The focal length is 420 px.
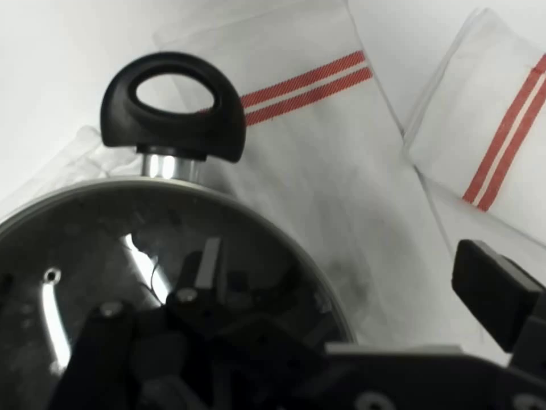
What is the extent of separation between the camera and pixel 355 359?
3.79 inches

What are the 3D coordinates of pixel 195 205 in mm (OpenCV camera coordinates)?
(-43, 0, 231)

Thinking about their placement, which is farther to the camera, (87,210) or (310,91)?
(310,91)

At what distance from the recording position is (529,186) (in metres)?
0.37

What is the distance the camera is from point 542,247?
37.2 cm

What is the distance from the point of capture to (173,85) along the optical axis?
33.8cm

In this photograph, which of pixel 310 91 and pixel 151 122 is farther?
pixel 310 91

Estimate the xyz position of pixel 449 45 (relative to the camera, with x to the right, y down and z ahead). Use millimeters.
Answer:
(151, -136, 363)

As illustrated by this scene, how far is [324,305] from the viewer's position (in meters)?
0.24

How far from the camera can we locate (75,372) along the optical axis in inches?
3.39

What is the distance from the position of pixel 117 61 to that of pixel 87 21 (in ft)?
0.13

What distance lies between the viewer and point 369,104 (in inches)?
13.83

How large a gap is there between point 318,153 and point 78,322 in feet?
0.71

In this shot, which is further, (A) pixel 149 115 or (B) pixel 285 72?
(B) pixel 285 72

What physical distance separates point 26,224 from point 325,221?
0.22m

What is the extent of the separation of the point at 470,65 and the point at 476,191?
0.11m

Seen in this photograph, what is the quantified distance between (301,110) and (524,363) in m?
0.28

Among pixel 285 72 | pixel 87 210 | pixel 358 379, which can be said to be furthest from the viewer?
pixel 285 72

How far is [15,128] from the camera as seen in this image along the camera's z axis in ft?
1.08

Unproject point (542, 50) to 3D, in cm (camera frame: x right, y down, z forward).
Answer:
(23.3, -13.3, 36.8)

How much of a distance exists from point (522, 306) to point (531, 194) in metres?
0.29

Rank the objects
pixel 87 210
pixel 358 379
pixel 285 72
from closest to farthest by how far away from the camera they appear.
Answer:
1. pixel 358 379
2. pixel 87 210
3. pixel 285 72

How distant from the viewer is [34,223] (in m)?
0.21
